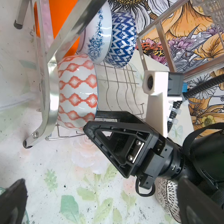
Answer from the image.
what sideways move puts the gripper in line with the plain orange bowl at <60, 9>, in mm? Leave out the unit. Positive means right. -60
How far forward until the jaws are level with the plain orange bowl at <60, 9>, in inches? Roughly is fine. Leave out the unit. 8
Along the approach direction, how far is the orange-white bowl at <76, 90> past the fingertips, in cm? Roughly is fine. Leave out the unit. 12
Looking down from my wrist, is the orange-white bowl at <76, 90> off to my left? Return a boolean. True
